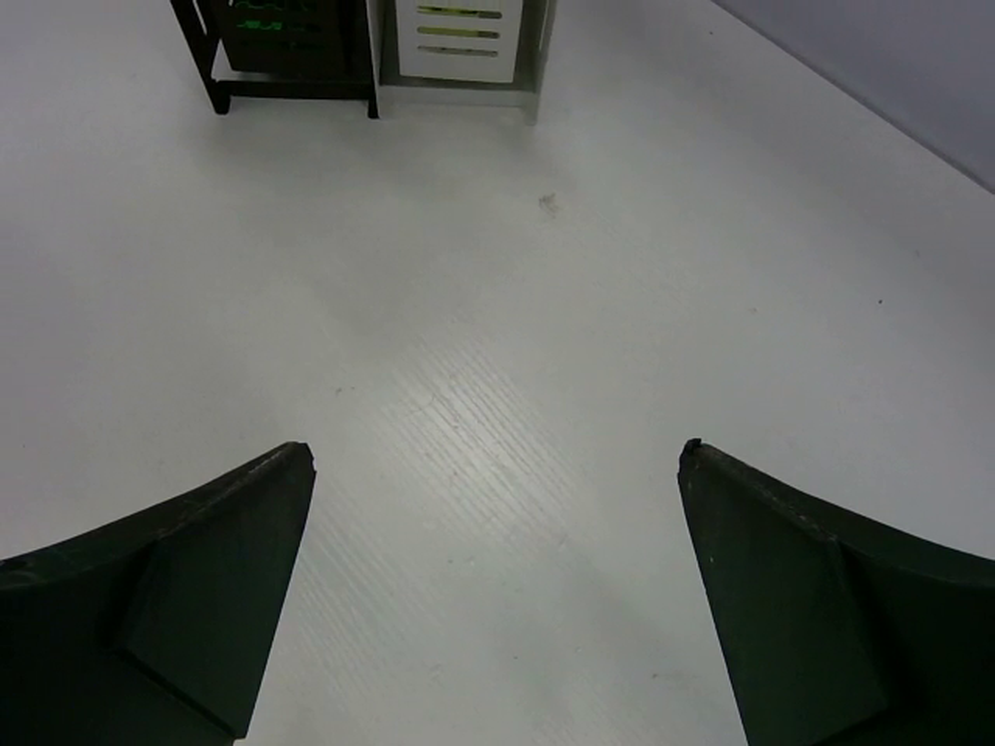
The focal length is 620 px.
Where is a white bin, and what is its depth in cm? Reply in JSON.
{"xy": [451, 39], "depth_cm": 37.0}
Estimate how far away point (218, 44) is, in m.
0.393
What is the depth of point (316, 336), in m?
0.334
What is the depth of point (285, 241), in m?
0.361
